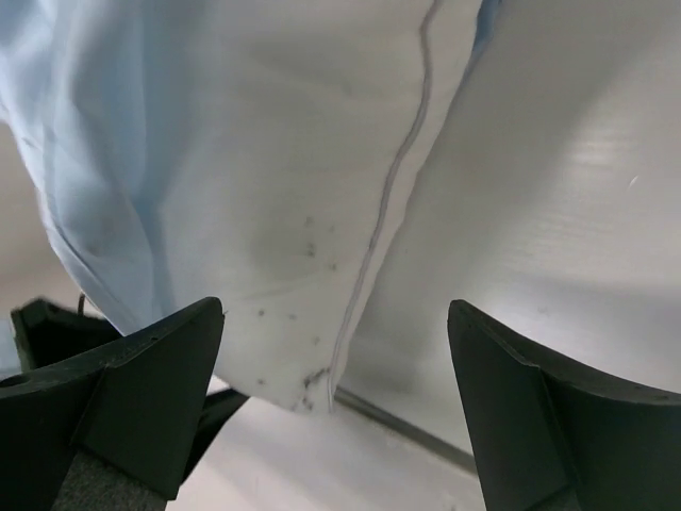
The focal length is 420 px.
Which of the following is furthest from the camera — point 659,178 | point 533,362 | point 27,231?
point 27,231

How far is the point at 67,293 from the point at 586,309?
0.853 m

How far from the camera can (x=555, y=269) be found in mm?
238

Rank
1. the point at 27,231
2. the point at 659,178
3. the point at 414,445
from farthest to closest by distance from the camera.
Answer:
the point at 27,231 → the point at 414,445 → the point at 659,178

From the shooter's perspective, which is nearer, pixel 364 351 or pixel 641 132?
pixel 641 132

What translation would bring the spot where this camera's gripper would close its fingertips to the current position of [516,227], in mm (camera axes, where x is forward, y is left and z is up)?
(99, -105, 34)

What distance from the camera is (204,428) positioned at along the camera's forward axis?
0.278 metres

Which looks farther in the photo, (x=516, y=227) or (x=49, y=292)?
(x=49, y=292)

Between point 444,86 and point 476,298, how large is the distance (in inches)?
5.24

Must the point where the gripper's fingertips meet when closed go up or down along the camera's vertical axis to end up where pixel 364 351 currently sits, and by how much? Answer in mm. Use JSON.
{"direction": "down", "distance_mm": 63}

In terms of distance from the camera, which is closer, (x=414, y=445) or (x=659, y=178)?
(x=659, y=178)

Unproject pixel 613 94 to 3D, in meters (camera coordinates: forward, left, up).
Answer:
(0.206, -0.132, 0.079)

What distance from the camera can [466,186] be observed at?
0.264 meters

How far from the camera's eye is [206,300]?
0.138 m

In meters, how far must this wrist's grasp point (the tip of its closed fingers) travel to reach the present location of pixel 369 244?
0.135

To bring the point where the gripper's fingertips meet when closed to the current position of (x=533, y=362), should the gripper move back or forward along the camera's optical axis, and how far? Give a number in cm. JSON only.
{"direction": "back", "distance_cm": 6.2}

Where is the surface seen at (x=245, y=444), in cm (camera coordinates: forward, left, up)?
(48.1, 12.2, -22.3)

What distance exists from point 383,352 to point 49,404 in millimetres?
282

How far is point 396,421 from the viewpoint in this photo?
333mm

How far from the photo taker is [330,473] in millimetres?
391

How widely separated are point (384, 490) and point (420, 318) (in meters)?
0.160

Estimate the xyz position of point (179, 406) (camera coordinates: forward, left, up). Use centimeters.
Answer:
(11.2, 4.6, -4.1)

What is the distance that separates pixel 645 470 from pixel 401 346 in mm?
268

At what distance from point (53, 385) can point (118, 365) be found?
0.014 metres

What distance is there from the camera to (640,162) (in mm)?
203

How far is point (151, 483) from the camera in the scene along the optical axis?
9.7 centimetres

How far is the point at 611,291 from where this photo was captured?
221 millimetres
